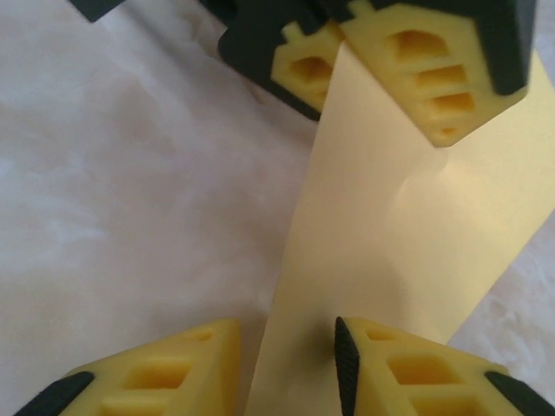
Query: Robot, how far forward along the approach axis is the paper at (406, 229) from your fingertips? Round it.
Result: 0.02 m
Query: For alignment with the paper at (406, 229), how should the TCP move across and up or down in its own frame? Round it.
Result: 0.03 m to the right; 0.02 m up
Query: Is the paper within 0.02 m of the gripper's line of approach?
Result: no
